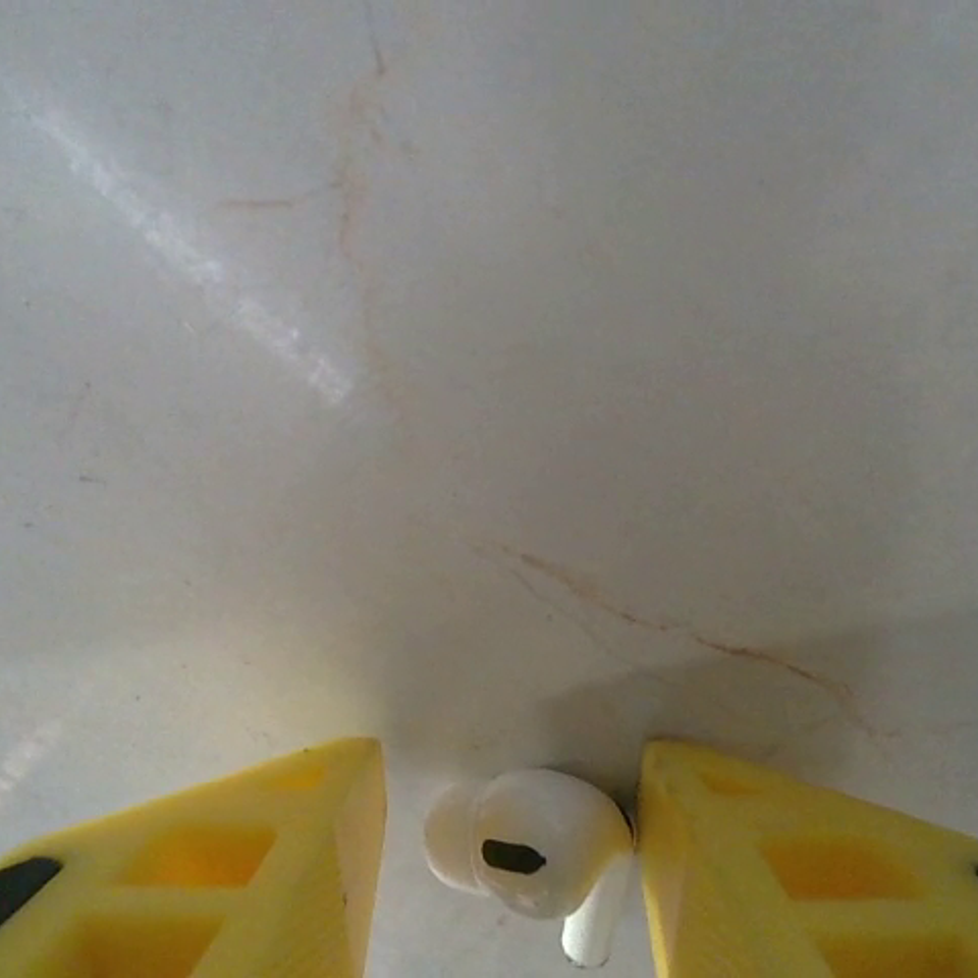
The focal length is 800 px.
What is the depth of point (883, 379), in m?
0.07
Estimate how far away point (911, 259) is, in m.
0.06
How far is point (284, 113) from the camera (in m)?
0.06
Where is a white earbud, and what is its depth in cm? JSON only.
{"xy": [536, 840], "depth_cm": 8.4}
